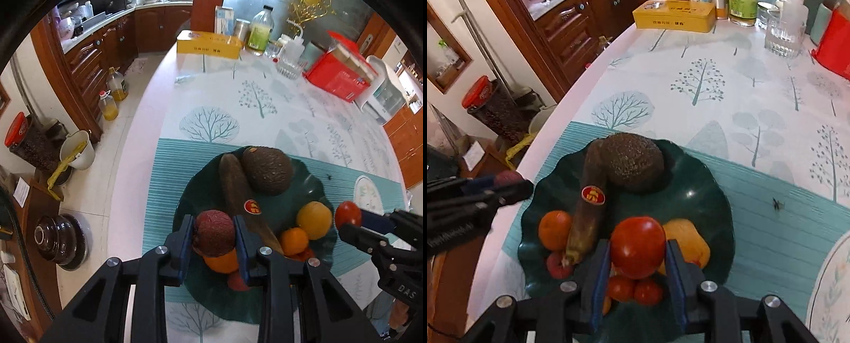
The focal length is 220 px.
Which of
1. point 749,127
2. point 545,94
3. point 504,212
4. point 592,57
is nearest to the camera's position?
point 749,127

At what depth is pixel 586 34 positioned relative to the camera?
1.246m

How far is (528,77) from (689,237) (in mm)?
1312

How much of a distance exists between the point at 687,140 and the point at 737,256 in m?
0.155

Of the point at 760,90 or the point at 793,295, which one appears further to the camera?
the point at 760,90

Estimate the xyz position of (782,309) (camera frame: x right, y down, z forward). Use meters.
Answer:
(0.054, 0.050, 0.054)

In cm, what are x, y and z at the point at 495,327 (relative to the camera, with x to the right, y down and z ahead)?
(-4.9, 5.2, 4.7)

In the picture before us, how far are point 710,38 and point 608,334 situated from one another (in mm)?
524

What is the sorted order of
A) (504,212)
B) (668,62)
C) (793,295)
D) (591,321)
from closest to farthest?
(591,321)
(793,295)
(504,212)
(668,62)

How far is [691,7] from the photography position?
15.04 inches

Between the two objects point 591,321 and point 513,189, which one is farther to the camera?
point 513,189

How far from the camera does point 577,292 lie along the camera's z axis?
0.241 ft

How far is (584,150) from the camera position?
268 mm

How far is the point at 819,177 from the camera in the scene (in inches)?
8.19

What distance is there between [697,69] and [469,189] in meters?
0.365

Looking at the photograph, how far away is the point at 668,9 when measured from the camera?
39.3 centimetres

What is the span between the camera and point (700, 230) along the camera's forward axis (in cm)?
20.4

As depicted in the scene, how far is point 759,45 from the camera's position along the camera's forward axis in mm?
347

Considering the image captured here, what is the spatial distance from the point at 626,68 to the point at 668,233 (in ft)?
1.034

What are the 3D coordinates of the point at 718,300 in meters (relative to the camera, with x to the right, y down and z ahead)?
(0.030, 0.047, 0.065)

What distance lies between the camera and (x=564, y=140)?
1.051ft

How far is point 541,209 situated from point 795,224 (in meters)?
0.306

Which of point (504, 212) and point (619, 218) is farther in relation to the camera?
point (504, 212)
